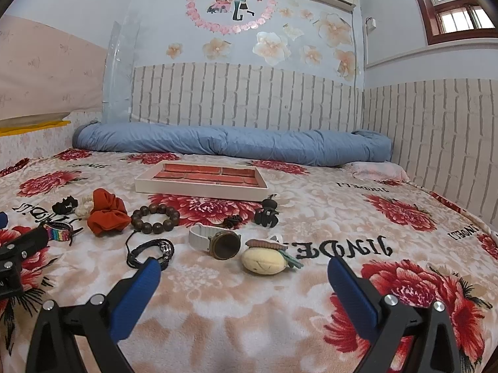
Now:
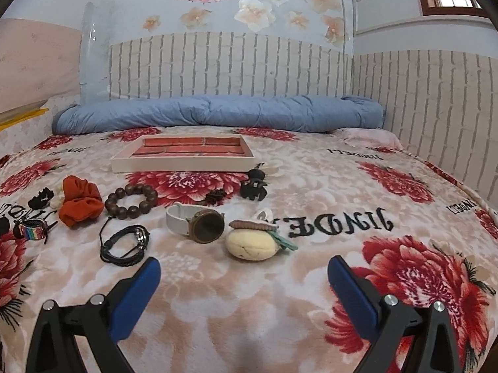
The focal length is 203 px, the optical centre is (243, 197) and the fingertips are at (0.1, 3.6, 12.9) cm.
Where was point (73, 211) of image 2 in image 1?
[102, 220]
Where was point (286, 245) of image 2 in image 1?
[294, 262]
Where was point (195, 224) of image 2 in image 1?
[216, 243]
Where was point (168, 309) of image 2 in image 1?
[191, 308]
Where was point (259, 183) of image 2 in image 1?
[271, 211]
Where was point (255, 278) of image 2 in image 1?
[266, 289]
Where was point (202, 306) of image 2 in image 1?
[220, 307]
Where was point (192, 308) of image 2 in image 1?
[211, 308]
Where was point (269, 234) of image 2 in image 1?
[279, 252]
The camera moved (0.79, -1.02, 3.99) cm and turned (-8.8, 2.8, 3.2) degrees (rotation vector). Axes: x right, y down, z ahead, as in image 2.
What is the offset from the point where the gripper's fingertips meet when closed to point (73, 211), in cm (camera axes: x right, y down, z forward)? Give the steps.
Same point in image 1: (102, 220)
Lens distortion: too large to triangulate
Depth by eye ≈ 20.5 cm
Right of the camera ≈ -23.2 cm
Down from the camera ≈ 1.9 cm
From the fingertips = (right, down, depth) − fingertips = (-23.2, 1.9, 20.5) − (0.1, 3.6, 12.9) = (-23.3, -1.7, 7.6) cm
Between the fingers? no
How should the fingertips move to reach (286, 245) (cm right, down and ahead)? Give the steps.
Same point in image 1: (294, 262)
Lens distortion: too large to triangulate
Depth by eye ≈ 19.5 cm
Right of the camera ≈ 4.3 cm
Down from the camera ≈ 4.7 cm
From the fingertips = (right, down, depth) − fingertips = (4.3, 4.7, 19.5) − (0.1, 3.6, 12.9) = (4.2, 1.1, 6.6) cm
Between the fingers? no
